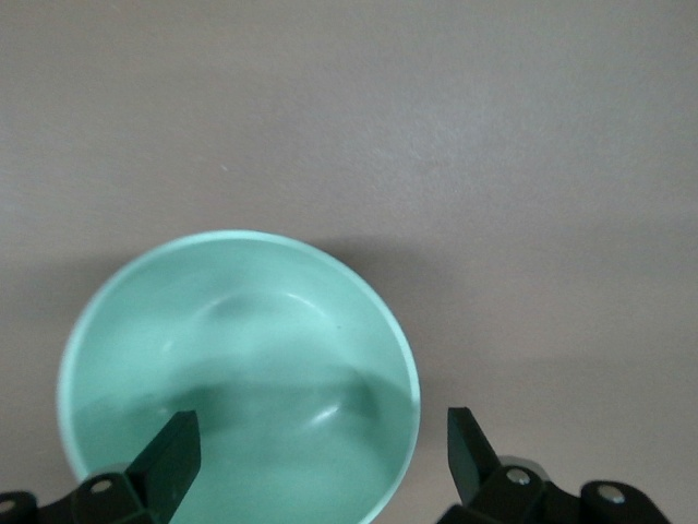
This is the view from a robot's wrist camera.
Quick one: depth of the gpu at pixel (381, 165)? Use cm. not in this picture
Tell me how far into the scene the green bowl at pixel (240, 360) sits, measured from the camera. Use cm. approximately 19.9 centimetres
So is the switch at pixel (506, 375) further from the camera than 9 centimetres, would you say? switch not visible
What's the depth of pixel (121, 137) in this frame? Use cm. approximately 19.1 centimetres
